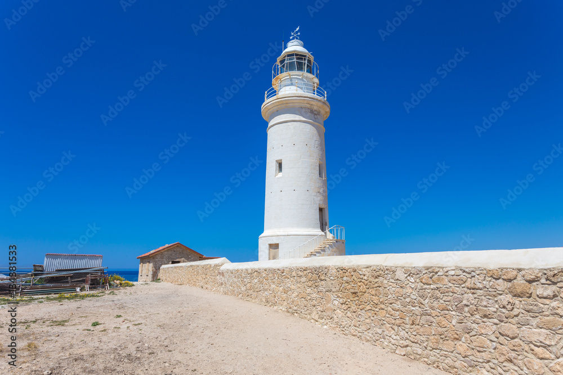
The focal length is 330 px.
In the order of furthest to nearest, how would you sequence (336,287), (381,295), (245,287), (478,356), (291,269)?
1. (245,287)
2. (291,269)
3. (336,287)
4. (381,295)
5. (478,356)

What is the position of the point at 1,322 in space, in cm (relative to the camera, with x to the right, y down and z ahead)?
(-672, 324, 792)

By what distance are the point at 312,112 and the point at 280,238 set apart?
6913mm

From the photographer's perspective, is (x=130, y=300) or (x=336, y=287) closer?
(x=336, y=287)

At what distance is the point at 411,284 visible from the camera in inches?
234

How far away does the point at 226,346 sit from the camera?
6.52 m

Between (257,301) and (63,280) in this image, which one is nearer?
(257,301)

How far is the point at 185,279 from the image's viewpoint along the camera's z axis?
18438 mm

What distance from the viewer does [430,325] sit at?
18.3 feet

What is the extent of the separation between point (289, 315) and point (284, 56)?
14613 mm

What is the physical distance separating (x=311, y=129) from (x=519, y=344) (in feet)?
45.8

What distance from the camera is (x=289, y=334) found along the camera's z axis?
741 cm

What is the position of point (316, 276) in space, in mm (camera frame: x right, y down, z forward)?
(886, 2253, 8312)

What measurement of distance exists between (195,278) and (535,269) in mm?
15199

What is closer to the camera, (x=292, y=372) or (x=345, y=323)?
(x=292, y=372)

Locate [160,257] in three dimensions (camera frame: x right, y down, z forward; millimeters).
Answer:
(-9340, 5418, 25422)

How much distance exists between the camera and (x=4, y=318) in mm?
8469

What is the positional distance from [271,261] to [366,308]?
4491 millimetres

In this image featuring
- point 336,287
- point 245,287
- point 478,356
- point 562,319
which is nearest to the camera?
point 562,319

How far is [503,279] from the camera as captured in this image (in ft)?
15.5

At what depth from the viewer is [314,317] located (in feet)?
27.0

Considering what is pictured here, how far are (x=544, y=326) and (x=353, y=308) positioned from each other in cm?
347

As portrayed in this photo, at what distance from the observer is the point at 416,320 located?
5.79m
